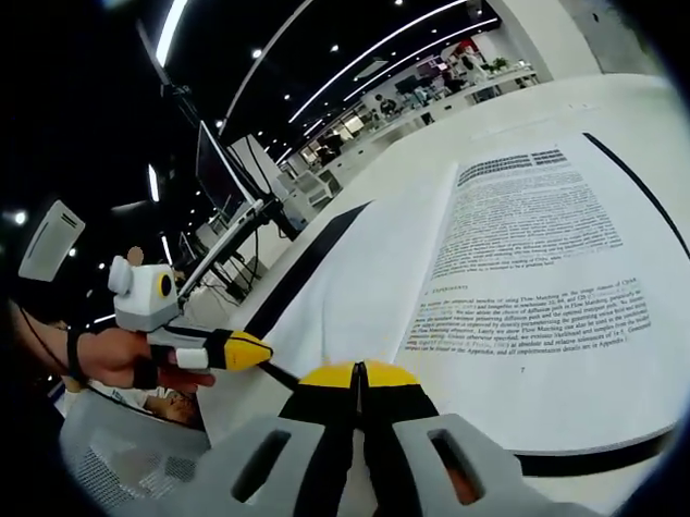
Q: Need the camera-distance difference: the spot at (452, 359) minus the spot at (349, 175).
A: -2638 millimetres
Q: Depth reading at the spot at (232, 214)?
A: 589 millimetres
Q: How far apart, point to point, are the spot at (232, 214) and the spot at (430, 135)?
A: 639 millimetres
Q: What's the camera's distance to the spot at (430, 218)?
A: 213 millimetres
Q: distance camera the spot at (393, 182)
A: 425 millimetres
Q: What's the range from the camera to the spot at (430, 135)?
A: 612 millimetres
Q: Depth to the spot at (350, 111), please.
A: 4937 millimetres
